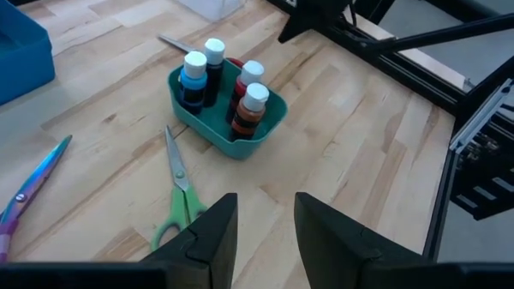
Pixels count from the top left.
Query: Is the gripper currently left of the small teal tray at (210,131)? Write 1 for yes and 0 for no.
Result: 0
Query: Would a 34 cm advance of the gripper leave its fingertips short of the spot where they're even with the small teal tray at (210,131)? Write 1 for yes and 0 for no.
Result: 0
